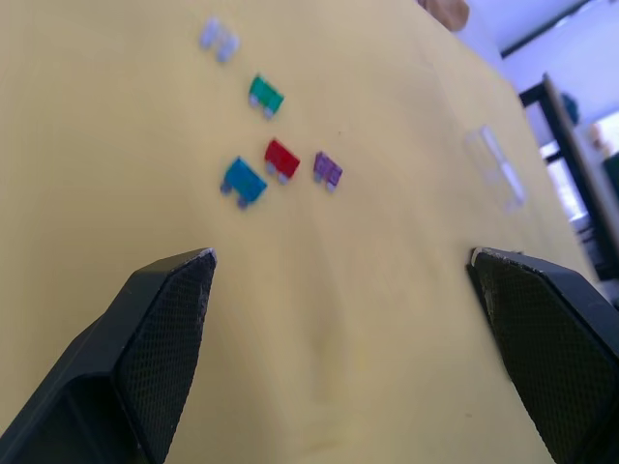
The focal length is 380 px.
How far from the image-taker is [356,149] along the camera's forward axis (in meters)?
0.25

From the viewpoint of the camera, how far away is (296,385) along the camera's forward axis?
0.501 feet

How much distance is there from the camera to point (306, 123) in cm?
22.6

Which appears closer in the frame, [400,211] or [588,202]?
[400,211]

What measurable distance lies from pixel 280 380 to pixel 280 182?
0.310ft

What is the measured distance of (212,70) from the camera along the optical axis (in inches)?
7.53

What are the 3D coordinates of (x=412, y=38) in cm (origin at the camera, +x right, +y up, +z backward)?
(11.4, 20.8, -41.1)

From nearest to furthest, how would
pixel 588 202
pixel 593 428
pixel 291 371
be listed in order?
pixel 593 428 → pixel 291 371 → pixel 588 202

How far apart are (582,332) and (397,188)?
0.688ft

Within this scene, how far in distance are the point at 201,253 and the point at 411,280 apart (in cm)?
17.2

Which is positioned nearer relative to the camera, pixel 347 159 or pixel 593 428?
pixel 593 428

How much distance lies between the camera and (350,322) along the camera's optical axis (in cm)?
18.8

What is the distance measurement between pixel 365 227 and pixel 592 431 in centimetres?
16.9

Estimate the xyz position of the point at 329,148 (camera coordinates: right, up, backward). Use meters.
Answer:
(0.013, 0.050, -0.232)

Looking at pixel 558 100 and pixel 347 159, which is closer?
pixel 347 159

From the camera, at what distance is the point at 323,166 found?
21.7 cm

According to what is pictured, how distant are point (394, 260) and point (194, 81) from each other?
0.15 metres

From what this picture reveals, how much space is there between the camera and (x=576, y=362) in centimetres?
6.3

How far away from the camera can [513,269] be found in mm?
83

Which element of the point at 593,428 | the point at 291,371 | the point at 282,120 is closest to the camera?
the point at 593,428

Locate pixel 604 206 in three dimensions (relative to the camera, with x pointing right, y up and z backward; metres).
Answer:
(0.773, 0.062, -0.980)

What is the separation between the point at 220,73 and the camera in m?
0.19

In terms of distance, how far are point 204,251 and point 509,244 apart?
1.160 ft
